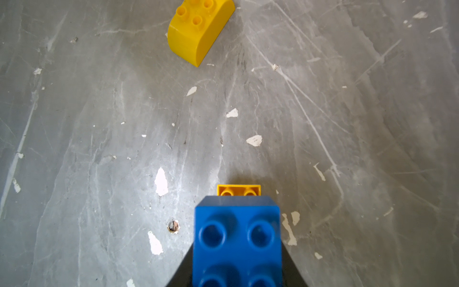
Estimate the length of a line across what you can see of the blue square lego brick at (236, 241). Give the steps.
Real size ≈ 3.3 cm
Endpoints: (194, 241), (281, 241)
Size in the image = 281 − 194 = 87 px
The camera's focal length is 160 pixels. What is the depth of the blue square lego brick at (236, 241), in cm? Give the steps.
Depth = focal length × real size / size in the image = 160 × 3.3 / 87 = 6.1 cm
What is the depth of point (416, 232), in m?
0.114
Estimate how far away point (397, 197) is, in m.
0.117
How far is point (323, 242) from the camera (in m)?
0.120
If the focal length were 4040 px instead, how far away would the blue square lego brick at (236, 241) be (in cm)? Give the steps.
Depth = focal length × real size / size in the image = 4040 × 3.3 / 87 = 153.2 cm
